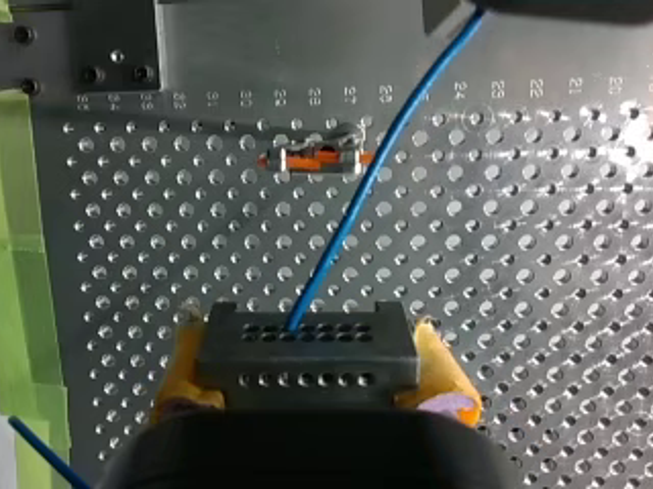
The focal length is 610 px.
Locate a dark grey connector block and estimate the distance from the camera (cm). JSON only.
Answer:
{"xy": [307, 353], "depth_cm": 11.5}

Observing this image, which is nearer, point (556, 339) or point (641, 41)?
point (641, 41)

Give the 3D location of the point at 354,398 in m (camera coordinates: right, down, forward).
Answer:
(0.005, 0.029, 0.117)

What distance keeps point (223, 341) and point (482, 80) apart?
26.9cm

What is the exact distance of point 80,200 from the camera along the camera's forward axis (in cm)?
37.7

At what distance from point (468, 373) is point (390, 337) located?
10.73 inches

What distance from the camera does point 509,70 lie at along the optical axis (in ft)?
1.114

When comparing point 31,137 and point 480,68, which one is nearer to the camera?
point 480,68

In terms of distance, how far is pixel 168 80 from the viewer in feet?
1.171

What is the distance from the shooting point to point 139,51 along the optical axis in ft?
1.149

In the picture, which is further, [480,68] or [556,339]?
[556,339]

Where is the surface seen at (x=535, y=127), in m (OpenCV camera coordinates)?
(0.114, -0.064, 0.344)

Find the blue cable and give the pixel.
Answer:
[362,198]

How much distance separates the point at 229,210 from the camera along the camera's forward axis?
1.211 feet

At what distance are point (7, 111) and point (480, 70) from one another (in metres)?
0.279

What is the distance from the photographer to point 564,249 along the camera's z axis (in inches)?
14.02

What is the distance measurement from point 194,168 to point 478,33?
176 millimetres

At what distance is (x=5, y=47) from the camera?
36.2 centimetres

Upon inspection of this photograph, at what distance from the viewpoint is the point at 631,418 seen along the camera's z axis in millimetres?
372
